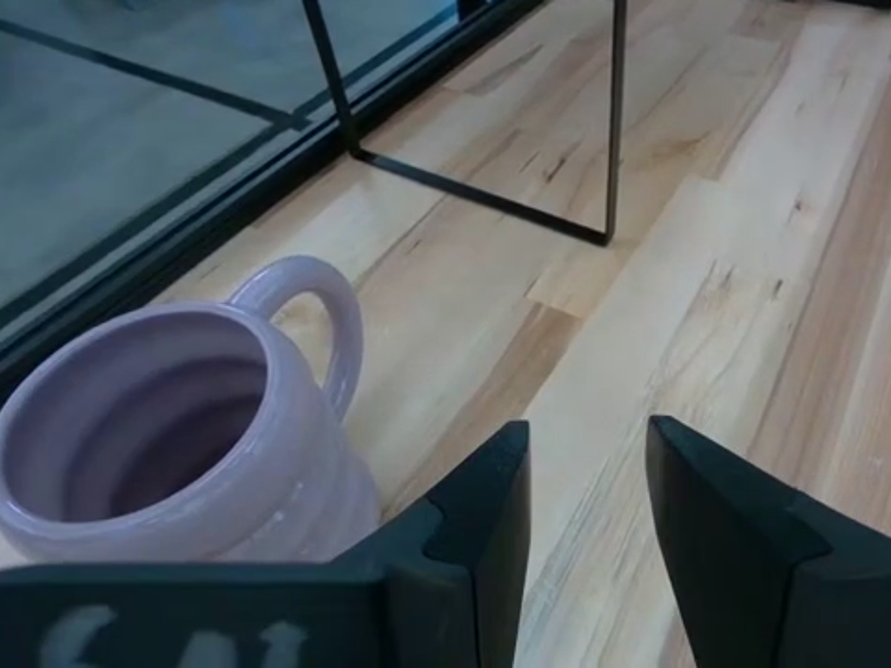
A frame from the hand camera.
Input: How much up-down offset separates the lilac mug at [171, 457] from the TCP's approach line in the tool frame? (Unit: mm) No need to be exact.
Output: 58 mm down
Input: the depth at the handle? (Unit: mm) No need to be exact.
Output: about 221 mm
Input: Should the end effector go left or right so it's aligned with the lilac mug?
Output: left
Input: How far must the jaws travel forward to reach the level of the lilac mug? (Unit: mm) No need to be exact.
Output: about 91 mm
